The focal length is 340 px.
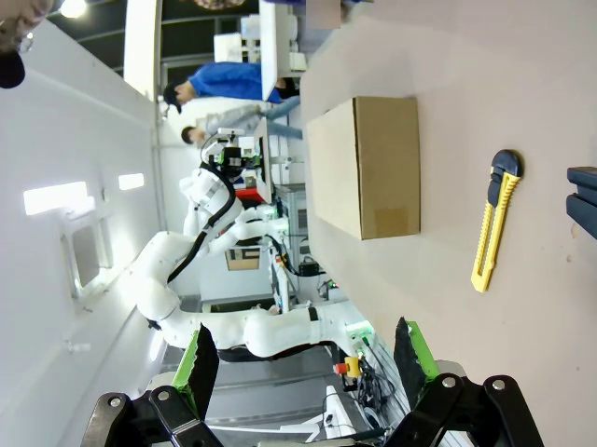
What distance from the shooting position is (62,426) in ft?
5.564

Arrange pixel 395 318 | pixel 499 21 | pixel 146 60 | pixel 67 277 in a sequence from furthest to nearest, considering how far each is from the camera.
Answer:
pixel 146 60 → pixel 67 277 → pixel 395 318 → pixel 499 21

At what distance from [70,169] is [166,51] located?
4238mm

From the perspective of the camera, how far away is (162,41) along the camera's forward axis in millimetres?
5466

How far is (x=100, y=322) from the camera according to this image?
2748 mm

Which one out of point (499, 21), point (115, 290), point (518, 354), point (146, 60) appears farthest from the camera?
point (146, 60)

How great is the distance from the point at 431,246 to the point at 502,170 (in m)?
0.172

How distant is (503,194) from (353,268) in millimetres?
503

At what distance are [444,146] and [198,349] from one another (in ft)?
1.147

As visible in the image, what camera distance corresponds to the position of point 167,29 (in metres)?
5.408

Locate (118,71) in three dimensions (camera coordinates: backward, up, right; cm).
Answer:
(-521.4, 298.8, -334.4)

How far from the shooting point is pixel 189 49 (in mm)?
5603

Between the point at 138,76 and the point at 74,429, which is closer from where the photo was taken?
the point at 74,429

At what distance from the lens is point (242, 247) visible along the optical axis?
10.714 feet

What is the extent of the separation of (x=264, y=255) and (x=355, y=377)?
2402 millimetres

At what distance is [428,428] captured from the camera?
8.2cm

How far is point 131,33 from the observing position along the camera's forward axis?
5.125 metres

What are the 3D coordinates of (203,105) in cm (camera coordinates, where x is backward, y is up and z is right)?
(-582.9, 232.9, -175.2)

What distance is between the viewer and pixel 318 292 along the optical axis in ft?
9.189

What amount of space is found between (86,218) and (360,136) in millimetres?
3119

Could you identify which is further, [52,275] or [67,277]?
[67,277]

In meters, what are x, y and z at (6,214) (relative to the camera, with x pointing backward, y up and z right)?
(-1.560, 0.107, -1.827)

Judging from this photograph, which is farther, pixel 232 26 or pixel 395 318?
pixel 232 26
